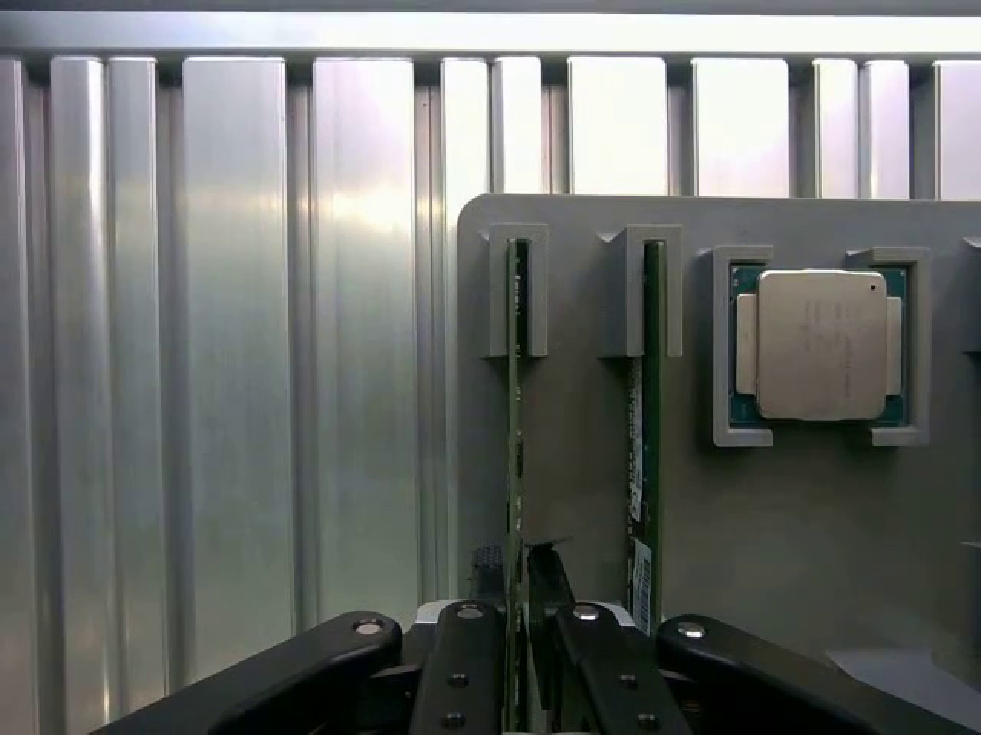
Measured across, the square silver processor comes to 3.8 cm.
